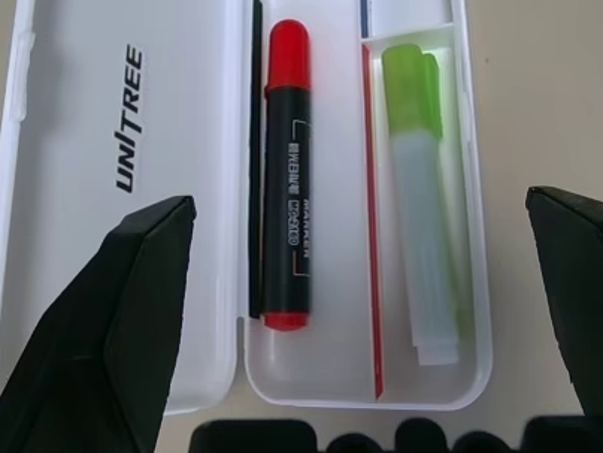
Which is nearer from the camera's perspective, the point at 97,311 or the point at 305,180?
the point at 97,311

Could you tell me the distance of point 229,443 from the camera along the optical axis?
0.069 meters

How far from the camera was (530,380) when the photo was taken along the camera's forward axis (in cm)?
18.9

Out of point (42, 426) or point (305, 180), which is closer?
point (42, 426)

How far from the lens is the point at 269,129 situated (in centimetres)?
22.3

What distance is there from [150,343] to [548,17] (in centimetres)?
18.6

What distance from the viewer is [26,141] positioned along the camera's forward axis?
0.563ft

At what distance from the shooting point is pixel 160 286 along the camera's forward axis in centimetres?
10.6

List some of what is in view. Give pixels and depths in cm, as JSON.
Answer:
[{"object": "red marker", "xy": [287, 190], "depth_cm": 21.5}, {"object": "lime-green highlighter", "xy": [423, 205], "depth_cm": 19.9}]

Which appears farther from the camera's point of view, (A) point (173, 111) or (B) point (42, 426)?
(A) point (173, 111)

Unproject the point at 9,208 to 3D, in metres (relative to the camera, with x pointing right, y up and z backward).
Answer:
(-0.081, 0.005, -0.165)

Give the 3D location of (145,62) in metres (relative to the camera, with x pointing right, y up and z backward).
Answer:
(-0.055, 0.059, -0.208)

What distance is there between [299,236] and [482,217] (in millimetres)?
65

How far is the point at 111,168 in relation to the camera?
19.2 cm

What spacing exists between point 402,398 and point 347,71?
123mm

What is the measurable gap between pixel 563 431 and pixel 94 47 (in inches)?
7.10

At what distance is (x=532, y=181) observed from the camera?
0.201 m

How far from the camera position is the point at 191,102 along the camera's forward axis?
221 millimetres
